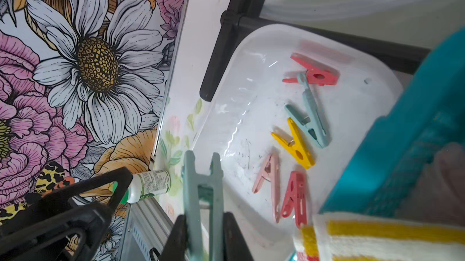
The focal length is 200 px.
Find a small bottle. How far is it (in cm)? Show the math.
Location: (146, 184)
Edge pixels: (141, 173), (148, 197)
Size in the image = √((148 - 141)² + (197 - 173)²) = 25 px
True size ≈ 4.6 cm
Depth = focal length · true size / size in the image = 200 · 4.6 / 25 = 36.8 cm
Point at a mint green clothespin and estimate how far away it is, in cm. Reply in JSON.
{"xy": [203, 193], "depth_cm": 10.3}
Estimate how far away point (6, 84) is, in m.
0.32
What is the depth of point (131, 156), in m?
0.51
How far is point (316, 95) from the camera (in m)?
0.22
